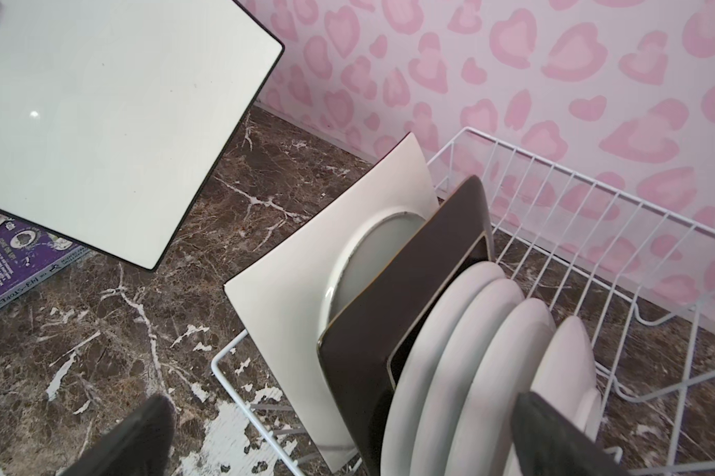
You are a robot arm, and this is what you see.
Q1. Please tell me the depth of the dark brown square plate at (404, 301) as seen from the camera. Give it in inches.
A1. About 8.9 inches

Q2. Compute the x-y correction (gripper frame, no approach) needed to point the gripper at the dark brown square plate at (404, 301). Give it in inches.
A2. 1.8 inches right, 2.4 inches down

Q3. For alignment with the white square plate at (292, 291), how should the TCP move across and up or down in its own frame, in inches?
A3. 1.1 inches left, 2.3 inches down

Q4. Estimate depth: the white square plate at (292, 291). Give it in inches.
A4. About 9.1 inches

